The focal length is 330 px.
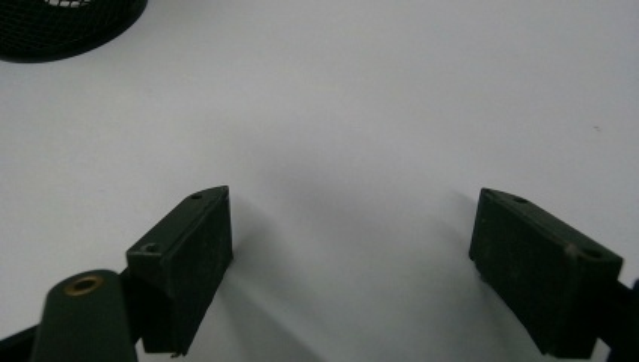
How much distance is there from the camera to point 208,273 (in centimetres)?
7.6

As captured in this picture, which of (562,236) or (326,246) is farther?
(326,246)

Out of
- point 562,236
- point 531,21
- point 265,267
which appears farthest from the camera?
point 531,21

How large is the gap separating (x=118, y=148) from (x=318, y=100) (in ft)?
0.259

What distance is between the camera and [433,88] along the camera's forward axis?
137 millimetres

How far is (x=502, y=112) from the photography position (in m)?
0.130

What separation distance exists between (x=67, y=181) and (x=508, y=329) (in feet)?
0.494

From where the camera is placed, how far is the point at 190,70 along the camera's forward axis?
143mm

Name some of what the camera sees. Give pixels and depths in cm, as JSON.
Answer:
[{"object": "cup", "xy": [64, 26], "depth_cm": 14.4}]

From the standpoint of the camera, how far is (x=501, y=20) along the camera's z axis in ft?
0.521

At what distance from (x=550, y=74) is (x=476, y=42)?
0.034 metres

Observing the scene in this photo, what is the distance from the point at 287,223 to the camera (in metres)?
0.107

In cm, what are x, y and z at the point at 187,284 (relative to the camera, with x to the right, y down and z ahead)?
(-2.6, 2.1, 6.6)

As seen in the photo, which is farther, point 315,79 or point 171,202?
point 315,79

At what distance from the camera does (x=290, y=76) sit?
0.462 ft

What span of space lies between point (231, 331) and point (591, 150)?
14.0cm

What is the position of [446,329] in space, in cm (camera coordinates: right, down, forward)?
(3.6, 4.2, 9.2)

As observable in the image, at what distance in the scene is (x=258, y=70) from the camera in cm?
14.3
